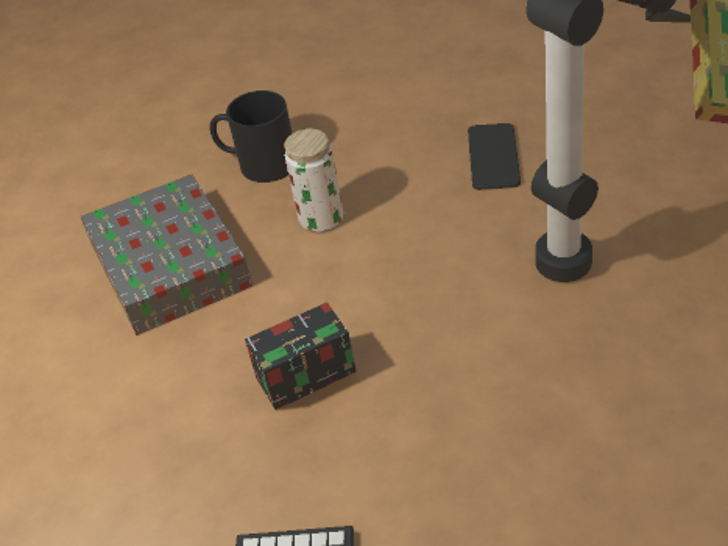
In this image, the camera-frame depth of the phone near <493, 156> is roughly 1.67 m.
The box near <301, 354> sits 1.34 m from the camera.
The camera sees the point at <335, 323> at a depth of 1.37 m.
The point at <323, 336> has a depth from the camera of 1.36 m.
